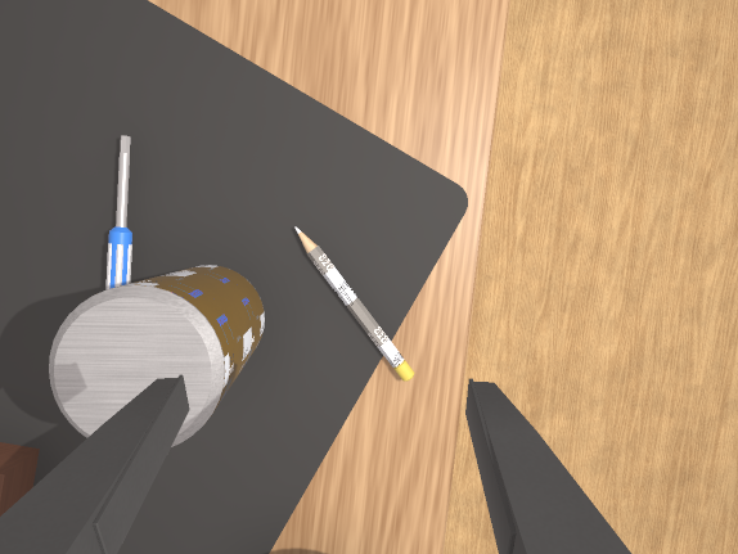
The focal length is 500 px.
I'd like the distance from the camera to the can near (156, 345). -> ~18.6 centimetres
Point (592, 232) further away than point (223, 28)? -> yep
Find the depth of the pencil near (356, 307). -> ~30.5 centimetres
